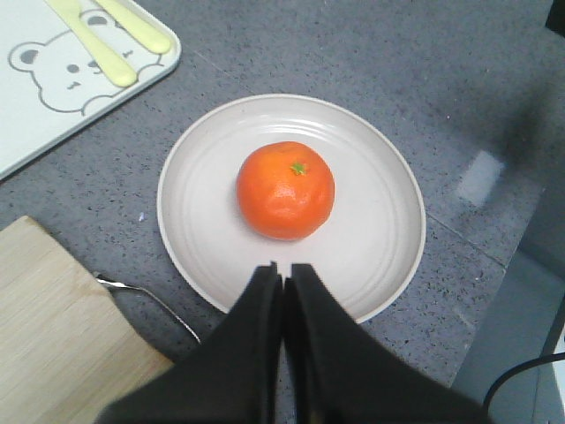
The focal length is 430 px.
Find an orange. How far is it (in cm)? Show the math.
Location: (284, 190)
Endpoints: (286, 141), (286, 239)
Apparent span = 239 - 141 = 98 px
Actual span ~ 7.0 cm
Depth = focal length * actual span / apparent span = 430 * 7.0 / 98 = 30.7 cm
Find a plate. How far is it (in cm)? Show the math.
Location: (204, 239)
Endpoints: (157, 195), (424, 216)
Apparent span = sqrt((424 - 157)**2 + (216 - 195)**2) = 268 px
Actual span ~ 19.9 cm
Depth = focal length * actual span / apparent span = 430 * 19.9 / 268 = 31.9 cm
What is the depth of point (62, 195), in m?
0.322
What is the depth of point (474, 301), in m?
0.329
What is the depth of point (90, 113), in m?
0.344
